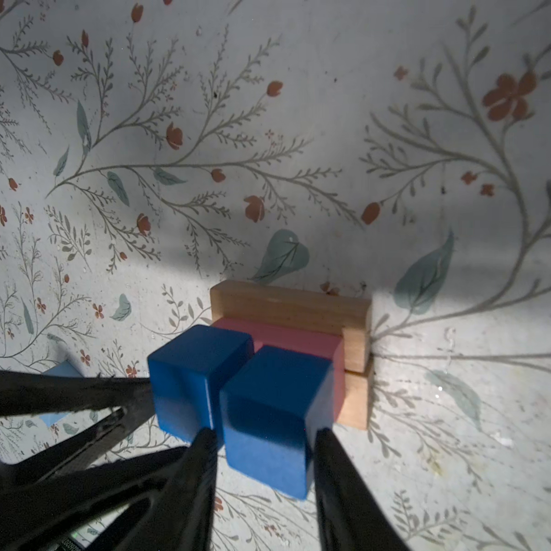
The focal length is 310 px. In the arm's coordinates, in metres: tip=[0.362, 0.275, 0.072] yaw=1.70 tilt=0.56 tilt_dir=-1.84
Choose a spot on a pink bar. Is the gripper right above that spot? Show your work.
Pink bar: at (294, 336)
Where the gripper would land: (262, 445)
Offset right in the image ≈ -0.007 m, ignoring height (the point only appears right of the landing spot because of the viewpoint)
Offset up in the image ≈ 0.016 m
Image right, in the arm's axes = (cos(yaw), sin(yaw)) = (cos(1.70), sin(1.70)) = (-0.129, 0.992)
Image up, in the arm's axes = (-sin(yaw), cos(yaw)) = (-0.992, -0.129)
Move = offset right * image right + offset up * image up = -0.007 * (-0.129, 0.992) + 0.016 * (-0.992, -0.129) = (-0.015, -0.009) m
New position = tip + move = (0.362, 0.275) + (-0.015, -0.009) = (0.347, 0.266) m
Distance to move = sqrt((-0.015)^2 + (-0.009)^2) = 0.017 m
Lined up (within 0.02 m)? 0.017 < 0.02, so yes
